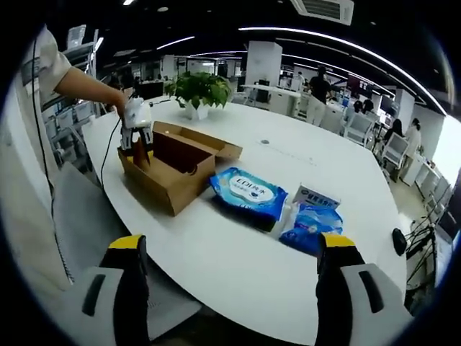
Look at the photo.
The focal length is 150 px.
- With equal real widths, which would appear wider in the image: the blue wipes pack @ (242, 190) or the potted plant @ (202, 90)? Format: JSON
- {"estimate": "the blue wipes pack"}
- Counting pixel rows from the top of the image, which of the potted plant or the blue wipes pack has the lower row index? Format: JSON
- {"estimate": "the potted plant"}
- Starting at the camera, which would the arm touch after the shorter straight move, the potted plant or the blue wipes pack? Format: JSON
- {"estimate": "the blue wipes pack"}
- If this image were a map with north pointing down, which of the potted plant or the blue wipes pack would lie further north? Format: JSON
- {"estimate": "the blue wipes pack"}
